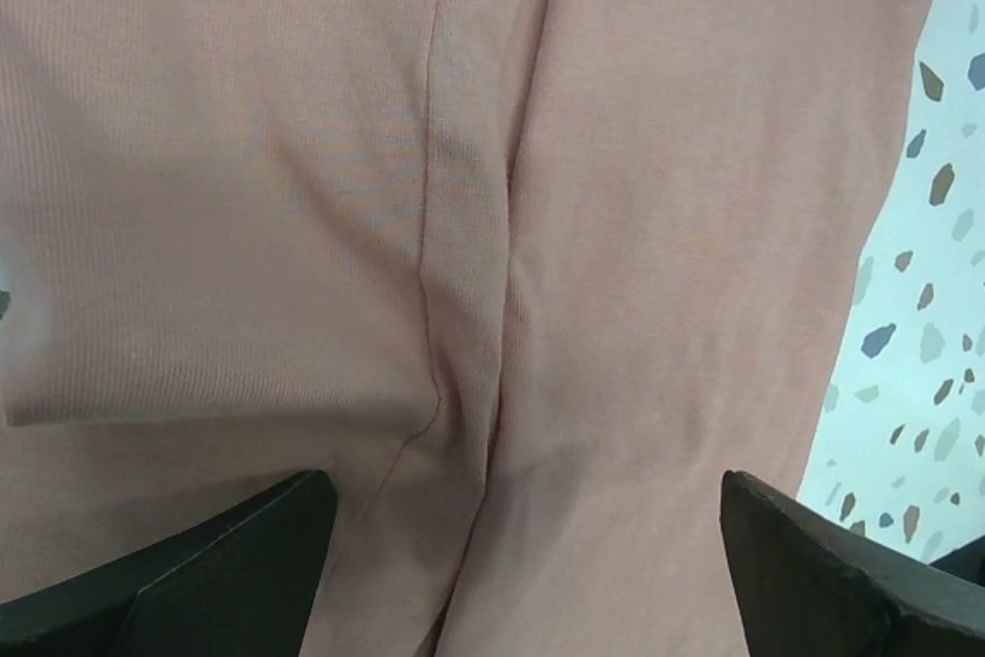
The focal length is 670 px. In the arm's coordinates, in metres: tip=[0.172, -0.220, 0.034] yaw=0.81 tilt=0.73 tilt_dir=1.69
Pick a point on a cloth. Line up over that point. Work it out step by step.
Cloth: pixel (483, 239)
Where the gripper would land: (487, 454)
Error right in the image: about -0.001 m
Error up in the image: about 0.052 m
Image right, in the arm's axes = (cos(yaw), sin(yaw)) = (cos(0.81), sin(0.81)) = (0.689, 0.724)
Image up, in the arm's axes = (-sin(yaw), cos(yaw)) = (-0.724, 0.689)
Move = error right * image right + error up * image up = -0.001 * (0.689, 0.724) + 0.052 * (-0.724, 0.689) = (-0.038, 0.035) m
Goal = tip + move = (0.172, -0.220) + (-0.038, 0.035) = (0.134, -0.185) m
Length of the move = sqrt((-0.038)^2 + 0.035^2) = 0.052 m
Lined up before the move (within 0.02 m)? 0.052 >= 0.02, so no
